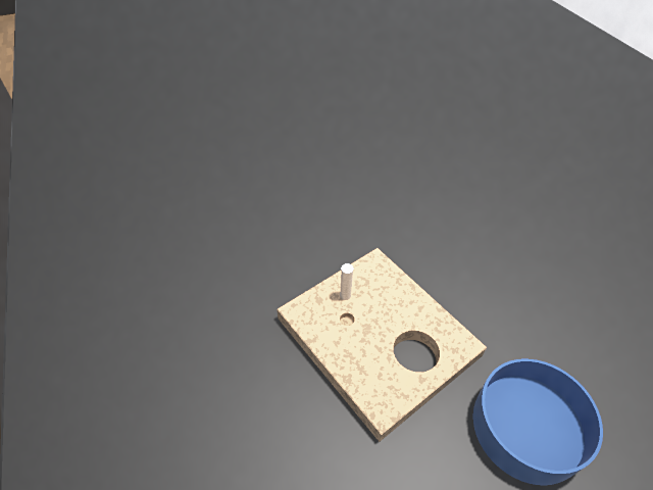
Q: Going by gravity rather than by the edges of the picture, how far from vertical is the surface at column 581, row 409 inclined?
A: 2 deg.
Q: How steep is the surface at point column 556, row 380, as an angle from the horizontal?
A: 89 deg.
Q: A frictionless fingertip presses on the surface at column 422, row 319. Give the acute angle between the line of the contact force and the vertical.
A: 0 deg.
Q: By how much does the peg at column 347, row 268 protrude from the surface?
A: 3cm.
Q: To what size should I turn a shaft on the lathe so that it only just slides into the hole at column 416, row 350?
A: 3cm.
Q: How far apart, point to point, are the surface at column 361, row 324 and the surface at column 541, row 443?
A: 11cm.
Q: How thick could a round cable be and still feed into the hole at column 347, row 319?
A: 1cm.
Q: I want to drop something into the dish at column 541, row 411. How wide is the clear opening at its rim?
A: 5cm.
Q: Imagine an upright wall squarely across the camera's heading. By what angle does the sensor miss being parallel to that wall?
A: 49 deg.
